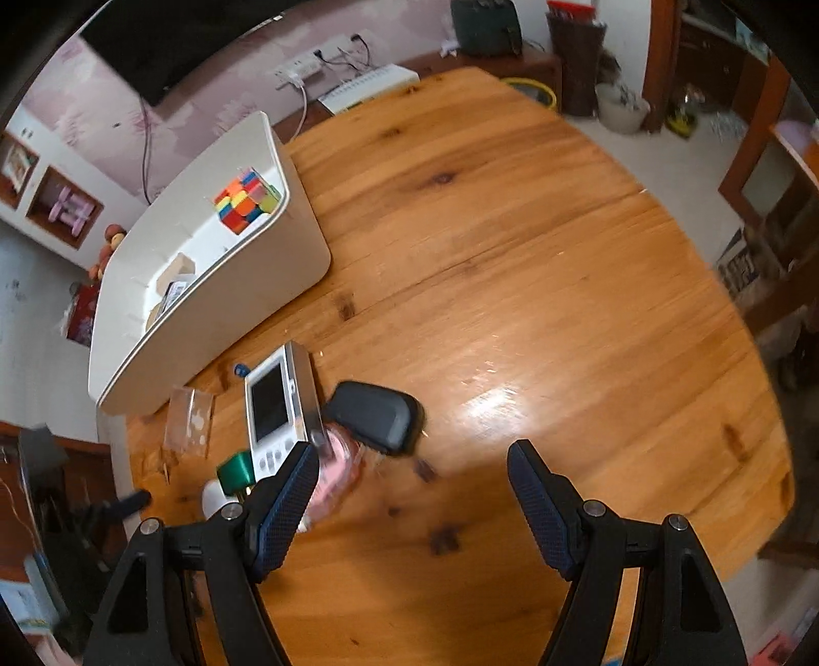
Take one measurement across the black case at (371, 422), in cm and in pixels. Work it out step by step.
Actual size ≈ 3.6 cm
Edge pixels: (362, 445), (385, 387)
Size in pixels = √((385 − 362)² + (445 − 387)²) = 62 px
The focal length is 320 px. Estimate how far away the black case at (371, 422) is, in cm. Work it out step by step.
Depth = focal length × actual size / size in pixels = 320 × 3.6 / 62 = 18.6 cm
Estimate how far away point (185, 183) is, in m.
0.264
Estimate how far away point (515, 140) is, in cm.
23.9
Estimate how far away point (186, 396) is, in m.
0.246
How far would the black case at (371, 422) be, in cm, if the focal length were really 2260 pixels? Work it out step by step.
Depth = focal length × actual size / size in pixels = 2260 × 3.6 / 62 = 131.2 cm
